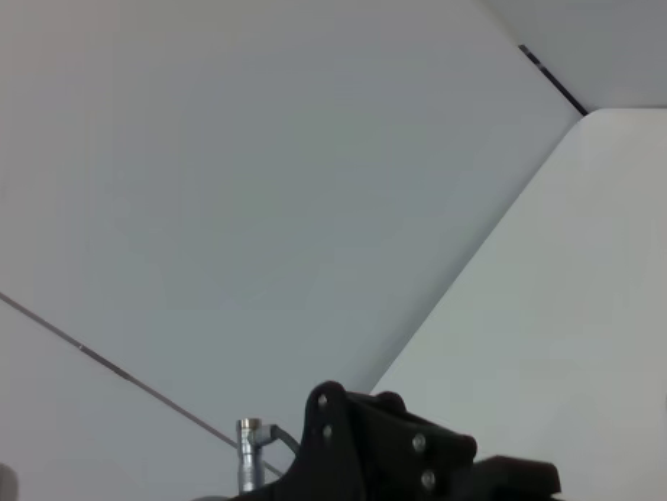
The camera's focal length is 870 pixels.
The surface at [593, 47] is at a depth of 66.0 cm.
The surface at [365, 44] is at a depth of 69.4 cm.
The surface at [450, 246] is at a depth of 74.8 cm.
